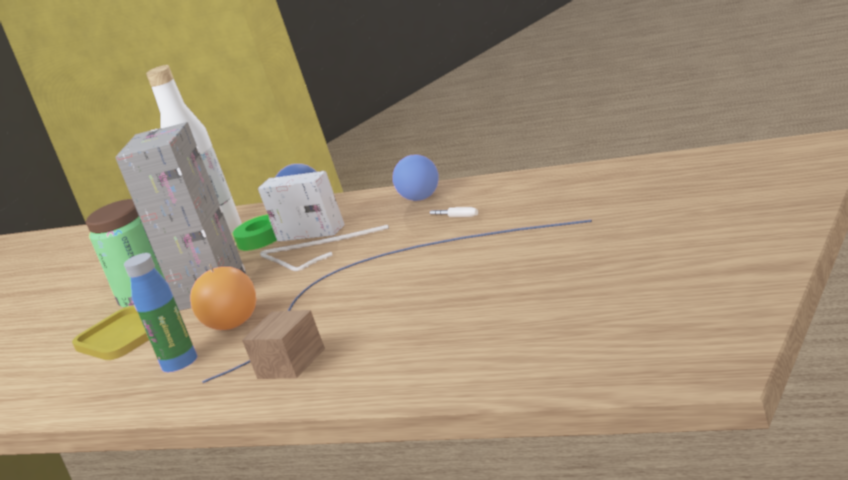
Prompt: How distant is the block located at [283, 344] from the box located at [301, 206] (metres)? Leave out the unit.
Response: 0.38

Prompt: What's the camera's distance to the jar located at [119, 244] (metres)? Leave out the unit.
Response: 1.88

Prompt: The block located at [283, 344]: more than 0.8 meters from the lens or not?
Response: yes

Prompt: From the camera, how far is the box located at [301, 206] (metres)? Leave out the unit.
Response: 1.94

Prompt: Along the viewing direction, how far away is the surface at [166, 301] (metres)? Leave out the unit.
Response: 1.69

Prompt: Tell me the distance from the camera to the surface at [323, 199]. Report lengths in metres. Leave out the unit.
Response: 1.92

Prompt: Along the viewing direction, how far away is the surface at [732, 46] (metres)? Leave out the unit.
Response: 4.84

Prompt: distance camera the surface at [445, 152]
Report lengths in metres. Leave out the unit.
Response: 4.76

